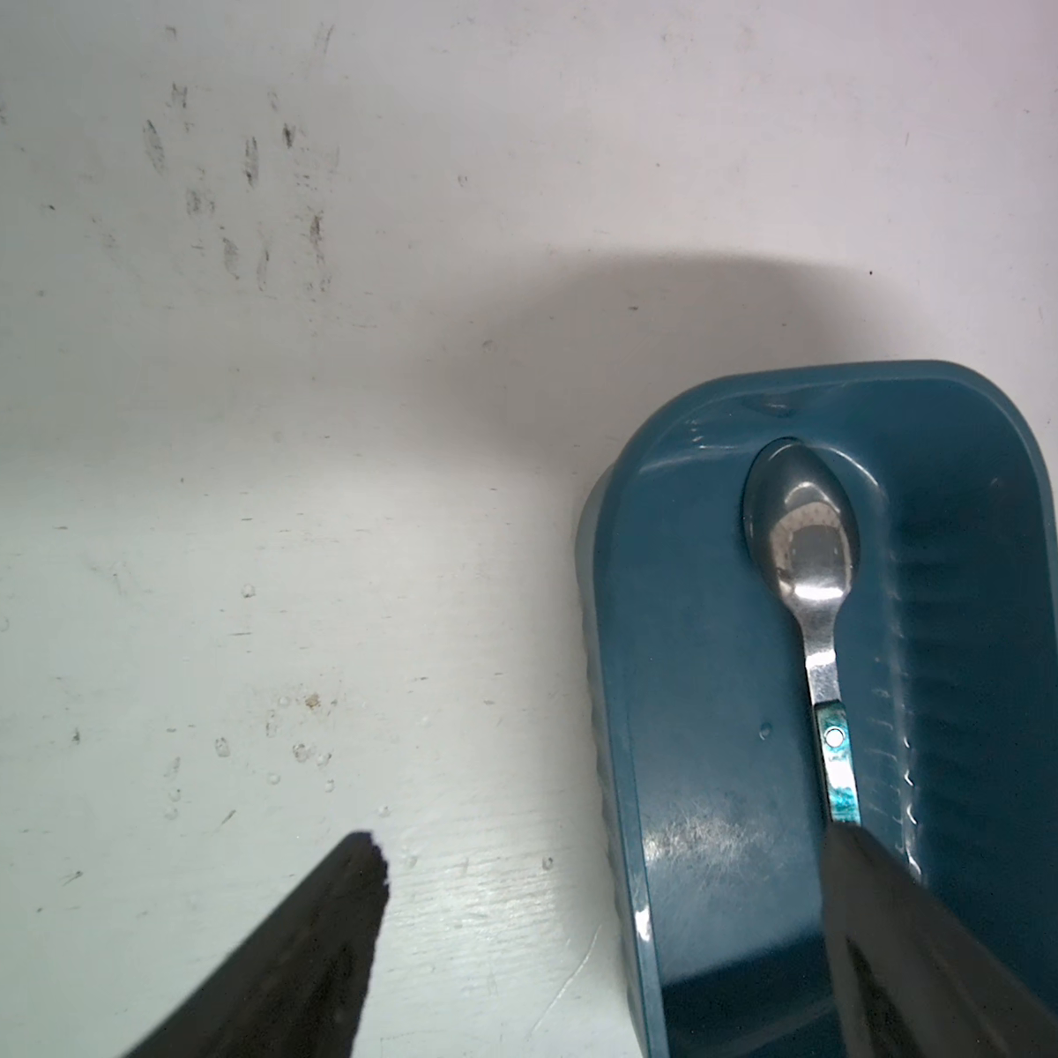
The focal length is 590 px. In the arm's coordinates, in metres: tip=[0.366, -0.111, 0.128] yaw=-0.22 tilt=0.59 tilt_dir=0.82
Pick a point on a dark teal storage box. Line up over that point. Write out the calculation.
Dark teal storage box: at (698, 734)
Going straight down, the gripper lands at: (503, 686)
Offset right in the image ~ 0.075 m
Offset up in the image ~ -0.023 m
Image right, in the arm's axes = (cos(yaw), sin(yaw)) = (cos(-0.22), sin(-0.22)) = (0.976, -0.218)
Image up, in the arm's axes = (-sin(yaw), cos(yaw)) = (0.218, 0.976)
Move = offset right * image right + offset up * image up = 0.075 * (0.976, -0.218) + (-0.023) * (0.218, 0.976) = (0.068, -0.039) m
Goal = tip + move = (0.366, -0.111) + (0.068, -0.039) = (0.434, -0.150) m
Length of the move = sqrt(0.068**2 + (-0.039)**2) = 0.078 m
Lined up to begin with (within 0.02 m)? 0.078 >= 0.02, so no
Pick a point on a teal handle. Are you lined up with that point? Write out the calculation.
Teal handle: at (836, 756)
Going straight down, the gripper lands at: (503, 686)
Offset right in the image ~ 0.129 m
Offset up in the image ~ -0.034 m
Image right, in the arm's axes = (cos(yaw), sin(yaw)) = (cos(-0.22), sin(-0.22)) = (0.976, -0.218)
Image up, in the arm's axes = (-sin(yaw), cos(yaw)) = (0.218, 0.976)
Move = offset right * image right + offset up * image up = 0.129 * (0.976, -0.218) + (-0.034) * (0.218, 0.976) = (0.118, -0.061) m
Goal = tip + move = (0.366, -0.111) + (0.118, -0.061) = (0.484, -0.172) m
Length of the move = sqrt(0.118**2 + (-0.061)**2) = 0.133 m
Lined up (within 0.02 m)? 0.133 >= 0.02, so no
